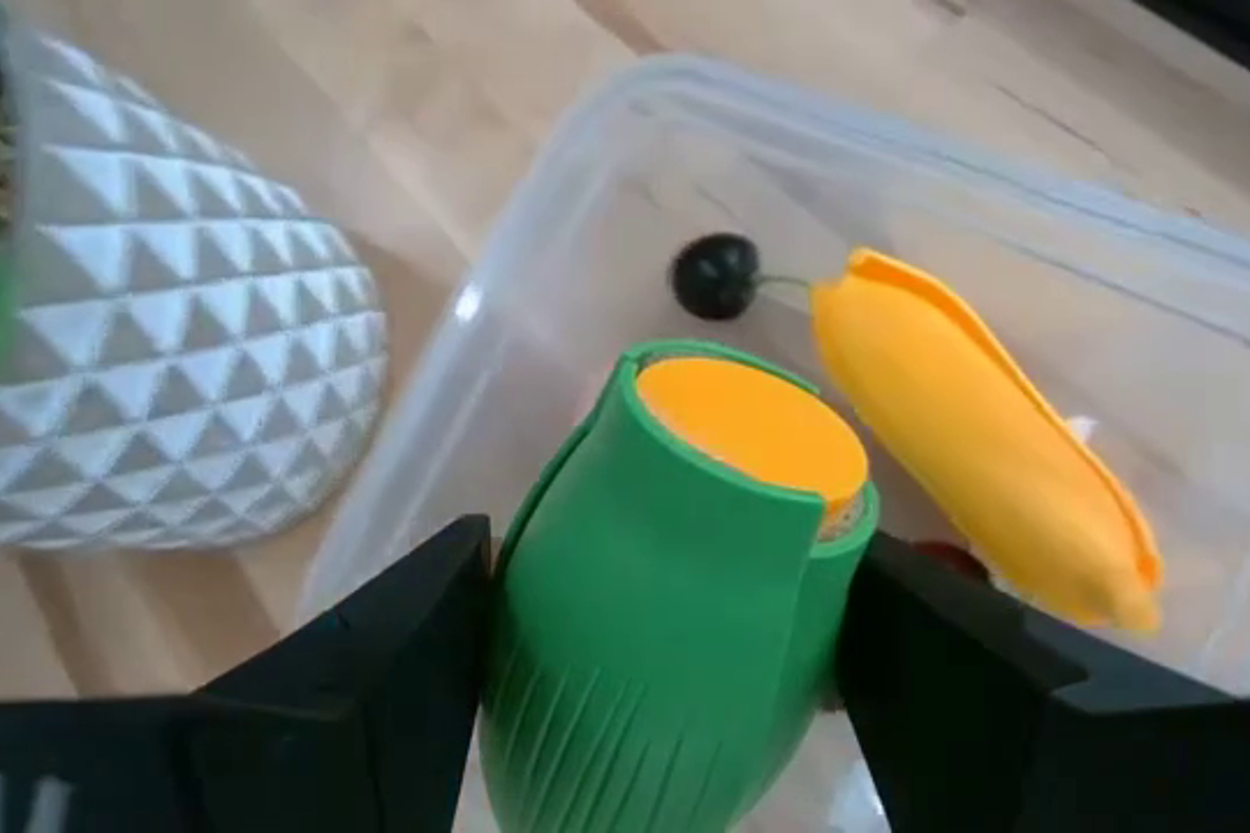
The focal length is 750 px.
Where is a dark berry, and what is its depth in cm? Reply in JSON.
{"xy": [718, 264], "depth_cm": 20.2}
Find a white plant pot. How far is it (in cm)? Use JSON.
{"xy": [163, 431], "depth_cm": 17.9}
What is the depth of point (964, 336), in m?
0.168
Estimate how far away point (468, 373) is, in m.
0.180
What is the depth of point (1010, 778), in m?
0.063
